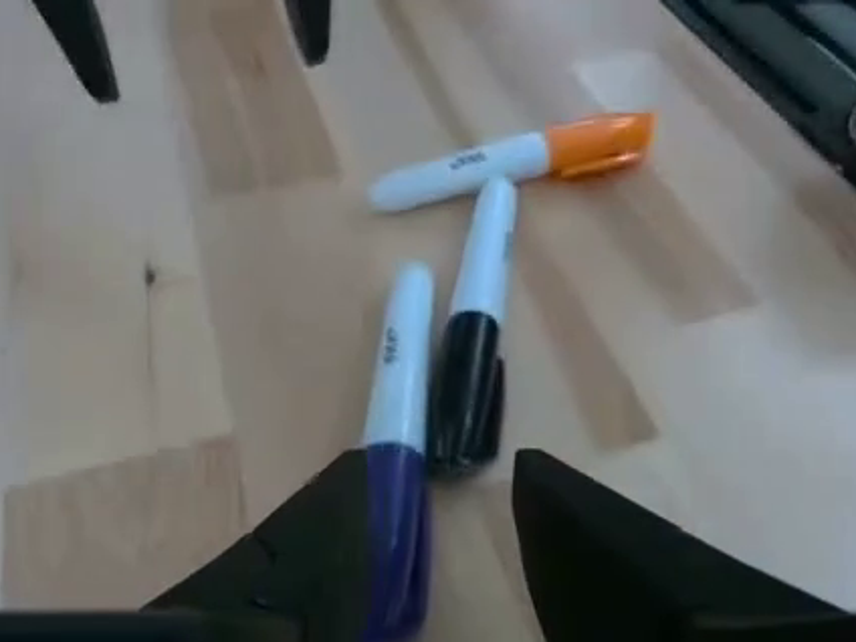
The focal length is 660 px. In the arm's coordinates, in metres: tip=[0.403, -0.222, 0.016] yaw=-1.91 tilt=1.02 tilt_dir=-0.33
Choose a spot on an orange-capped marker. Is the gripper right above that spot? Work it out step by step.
Orange-capped marker: at (515, 164)
Where the gripper would land: (443, 531)
Gap right in the image ≈ 0.024 m
Gap up in the image ≈ 0.100 m
Image right, in the arm's axes = (cos(yaw), sin(yaw)) = (cos(-1.91), sin(-1.91)) = (-0.333, -0.943)
Image up, in the arm's axes = (-sin(yaw), cos(yaw)) = (0.943, -0.333)
Move = gap right × image right + gap up × image up = 0.024 × (-0.333, -0.943) + 0.100 × (0.943, -0.333) = (0.086, -0.056) m
New position = tip + move = (0.403, -0.222) + (0.086, -0.056) = (0.489, -0.278) m
Distance to move = √(0.086² + (-0.056)²) = 0.103 m
Lined up (within 0.02 m)? 0.103 ≥ 0.02, so no
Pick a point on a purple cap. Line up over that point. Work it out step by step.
Purple cap: at (394, 576)
Where the gripper would land: (443, 531)
Gap right in the image ≈ -0.010 m
Gap up in the image ≈ -0.012 m
Image right, in the arm's axes = (cos(yaw), sin(yaw)) = (cos(-1.91), sin(-1.91)) = (-0.333, -0.943)
Image up, in the arm's axes = (-sin(yaw), cos(yaw)) = (0.943, -0.333)
Move = gap right × image right + gap up × image up = -0.010 × (-0.333, -0.943) + (-0.012) × (0.943, -0.333) = (-0.008, 0.013) m
New position = tip + move = (0.403, -0.222) + (-0.008, 0.013) = (0.395, -0.209) m
Distance to move = √((-0.008)² + 0.013²) = 0.015 m
Lined up before moving (within 0.02 m)? 0.015 < 0.02, so yes
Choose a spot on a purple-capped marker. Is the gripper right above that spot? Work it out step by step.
Purple-capped marker: at (394, 437)
Where the gripper would land: (443, 531)
Gap right in the image ≈ -0.009 m
Gap up in the image ≈ 0.015 m
Image right, in the arm's axes = (cos(yaw), sin(yaw)) = (cos(-1.91), sin(-1.91)) = (-0.333, -0.943)
Image up, in the arm's axes = (-sin(yaw), cos(yaw)) = (0.943, -0.333)
Move = gap right × image right + gap up × image up = -0.009 × (-0.333, -0.943) + 0.015 × (0.943, -0.333) = (0.017, 0.003) m
New position = tip + move = (0.403, -0.222) + (0.017, 0.003) = (0.420, -0.219) m
Distance to move = √(0.017² + 0.003²) = 0.017 m
Lined up (within 0.02 m)? 0.017 < 0.02, so yes
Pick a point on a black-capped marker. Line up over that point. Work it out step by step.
Black-capped marker: at (469, 322)
Where the gripper would land: (443, 531)
Gap right in the image ≈ 0.007 m
Gap up in the image ≈ 0.043 m
Image right, in the arm's axes = (cos(yaw), sin(yaw)) = (cos(-1.91), sin(-1.91)) = (-0.333, -0.943)
Image up, in the arm's axes = (-sin(yaw), cos(yaw)) = (0.943, -0.333)
Move = gap right × image right + gap up × image up = 0.007 × (-0.333, -0.943) + 0.043 × (0.943, -0.333) = (0.038, -0.021) m
New position = tip + move = (0.403, -0.222) + (0.038, -0.021) = (0.441, -0.243) m
Distance to move = √(0.038² + (-0.021)²) = 0.043 m
Lined up before moving (within 0.02 m)? 0.043 ≥ 0.02, so no
